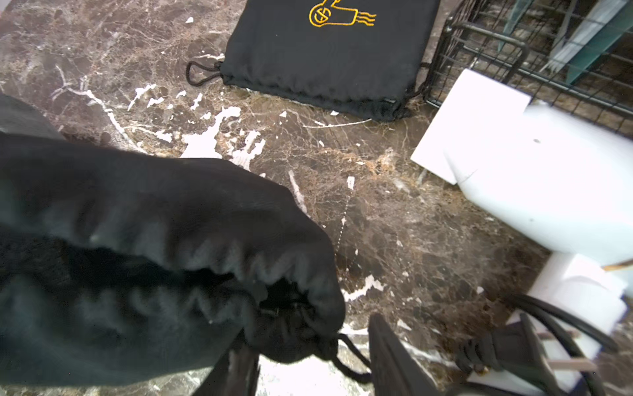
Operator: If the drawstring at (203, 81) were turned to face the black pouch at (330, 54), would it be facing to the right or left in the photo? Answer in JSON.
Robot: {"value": "right"}
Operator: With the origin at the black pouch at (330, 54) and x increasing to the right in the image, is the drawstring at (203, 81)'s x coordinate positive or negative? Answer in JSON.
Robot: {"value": "negative"}
